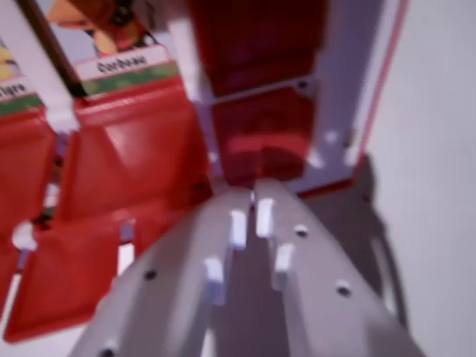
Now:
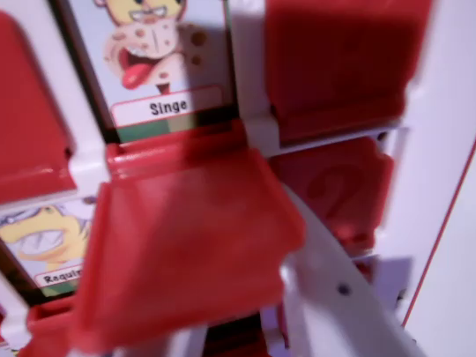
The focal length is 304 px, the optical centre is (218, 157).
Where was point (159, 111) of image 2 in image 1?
moved
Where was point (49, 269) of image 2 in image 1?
out of view
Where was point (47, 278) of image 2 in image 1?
out of view
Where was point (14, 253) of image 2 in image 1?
out of view
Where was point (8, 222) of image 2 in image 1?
out of view
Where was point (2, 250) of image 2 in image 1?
out of view
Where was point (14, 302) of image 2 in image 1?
out of view
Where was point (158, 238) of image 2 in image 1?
on the gripper
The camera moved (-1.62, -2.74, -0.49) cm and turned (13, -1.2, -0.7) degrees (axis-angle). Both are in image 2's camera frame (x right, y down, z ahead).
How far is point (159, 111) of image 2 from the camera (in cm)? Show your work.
Match in image 1: it moved, so can't triangulate
Depth by eye ~ 5.9 cm
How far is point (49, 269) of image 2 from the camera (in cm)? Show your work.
Match in image 1: out of view, so can't triangulate
Depth by eye ~ 7.4 cm
